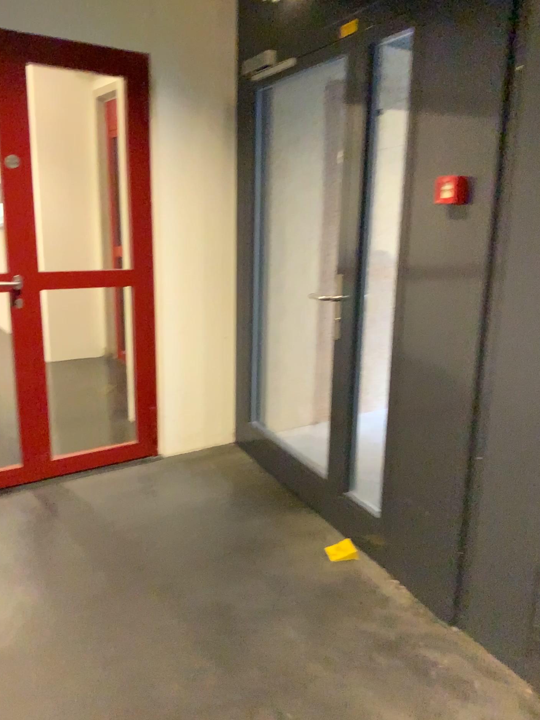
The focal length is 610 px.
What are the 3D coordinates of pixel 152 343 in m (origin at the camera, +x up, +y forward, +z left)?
(0.09, 3.45, 0.66)

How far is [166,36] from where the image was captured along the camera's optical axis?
305 cm

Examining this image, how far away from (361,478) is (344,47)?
6.01 ft

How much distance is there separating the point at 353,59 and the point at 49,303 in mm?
1801

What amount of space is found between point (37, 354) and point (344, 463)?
5.23 feet

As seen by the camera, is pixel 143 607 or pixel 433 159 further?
pixel 143 607

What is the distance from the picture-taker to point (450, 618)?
7.13 feet

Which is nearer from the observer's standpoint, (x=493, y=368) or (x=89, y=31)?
(x=493, y=368)

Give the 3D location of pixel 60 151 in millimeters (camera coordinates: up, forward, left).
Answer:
(1040, 3042, 1043)

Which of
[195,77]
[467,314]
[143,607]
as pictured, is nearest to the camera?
[467,314]

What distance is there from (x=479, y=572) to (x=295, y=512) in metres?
1.08

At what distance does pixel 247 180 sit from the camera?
11.4ft

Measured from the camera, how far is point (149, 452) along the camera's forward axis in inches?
141

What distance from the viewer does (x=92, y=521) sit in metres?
2.80

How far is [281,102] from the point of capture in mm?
3488

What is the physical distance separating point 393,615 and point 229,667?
0.64 m

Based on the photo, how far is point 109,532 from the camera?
2.71m

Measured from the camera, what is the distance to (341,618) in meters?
2.18

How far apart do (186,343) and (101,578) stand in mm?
1455

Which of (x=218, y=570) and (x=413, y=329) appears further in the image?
(x=218, y=570)

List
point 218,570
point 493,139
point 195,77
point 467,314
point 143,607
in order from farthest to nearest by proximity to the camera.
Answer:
point 195,77 → point 218,570 → point 143,607 → point 467,314 → point 493,139

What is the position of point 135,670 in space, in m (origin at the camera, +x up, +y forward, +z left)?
(-0.97, 1.91, 0.42)

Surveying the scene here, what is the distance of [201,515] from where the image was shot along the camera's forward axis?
290 centimetres
